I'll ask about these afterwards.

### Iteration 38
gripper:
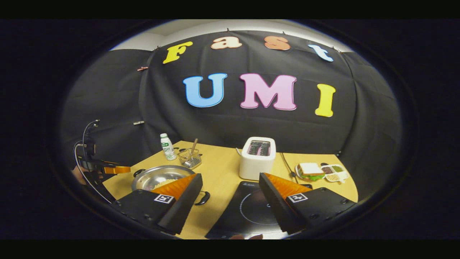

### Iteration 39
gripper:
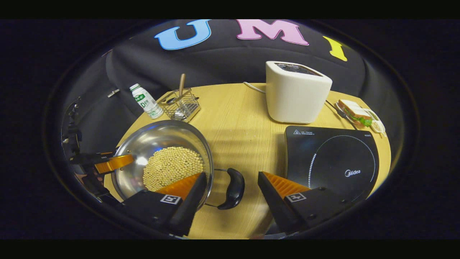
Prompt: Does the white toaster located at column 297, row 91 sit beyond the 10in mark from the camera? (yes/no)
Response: no

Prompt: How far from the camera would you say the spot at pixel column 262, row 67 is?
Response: 17.6in

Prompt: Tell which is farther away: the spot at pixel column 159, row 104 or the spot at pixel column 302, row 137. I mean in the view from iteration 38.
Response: the spot at pixel column 159, row 104

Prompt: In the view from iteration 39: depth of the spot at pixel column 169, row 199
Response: 2.5in

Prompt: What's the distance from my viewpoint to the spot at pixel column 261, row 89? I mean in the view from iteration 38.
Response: 23.0in

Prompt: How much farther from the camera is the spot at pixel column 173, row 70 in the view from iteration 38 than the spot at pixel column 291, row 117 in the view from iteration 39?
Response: 14.9in

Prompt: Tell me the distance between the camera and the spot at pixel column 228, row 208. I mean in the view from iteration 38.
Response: 9.3in

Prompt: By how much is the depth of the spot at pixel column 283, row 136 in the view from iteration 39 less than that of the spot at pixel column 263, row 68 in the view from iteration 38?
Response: 11.2in

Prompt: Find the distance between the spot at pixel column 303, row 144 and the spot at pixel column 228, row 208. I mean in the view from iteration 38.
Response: 27.3in

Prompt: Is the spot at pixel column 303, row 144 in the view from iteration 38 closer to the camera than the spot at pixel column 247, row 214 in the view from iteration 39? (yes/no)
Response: no

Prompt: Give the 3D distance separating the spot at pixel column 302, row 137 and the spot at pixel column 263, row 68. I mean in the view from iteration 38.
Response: 22.9in

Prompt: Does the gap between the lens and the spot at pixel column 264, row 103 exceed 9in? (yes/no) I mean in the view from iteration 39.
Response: yes

